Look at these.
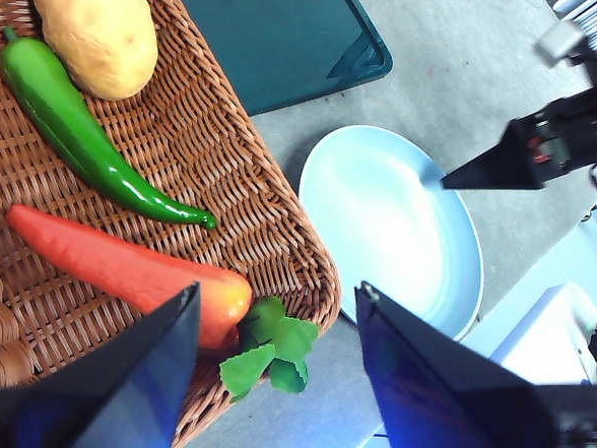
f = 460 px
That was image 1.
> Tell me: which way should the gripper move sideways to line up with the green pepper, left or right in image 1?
left
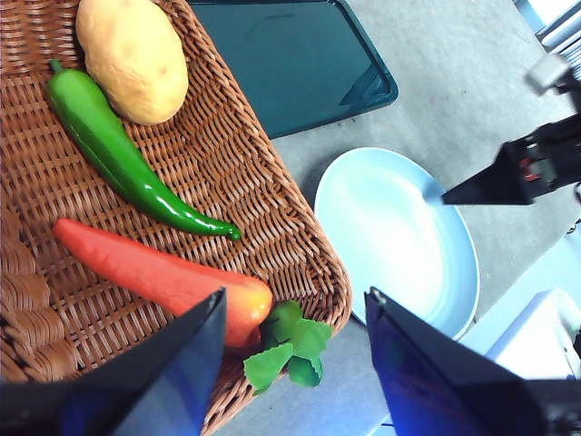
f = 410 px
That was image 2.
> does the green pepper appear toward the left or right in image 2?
left
